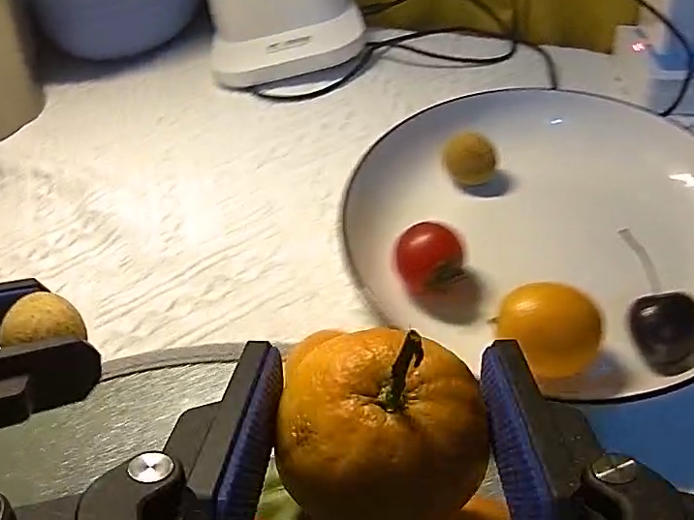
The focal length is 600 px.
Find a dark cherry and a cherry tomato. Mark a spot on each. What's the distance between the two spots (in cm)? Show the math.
Dark cherry: at (663, 323), depth ≈ 18.5 cm
Cherry tomato: at (430, 254), depth ≈ 21.5 cm
Offset in the image plane ≈ 8.2 cm
Depth offset = 21.5 − 18.5 = 3.0 cm
Straight-line distance = √(offset in the image plane² + depth offset²) = √(8.2² + 3.0²) = 8.7 cm
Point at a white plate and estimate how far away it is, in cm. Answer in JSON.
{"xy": [680, 186], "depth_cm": 25.1}
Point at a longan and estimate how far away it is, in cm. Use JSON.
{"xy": [469, 157], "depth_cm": 26.4}
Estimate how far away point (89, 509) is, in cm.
6.5
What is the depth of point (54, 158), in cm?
31.9
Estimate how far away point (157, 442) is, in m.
0.186
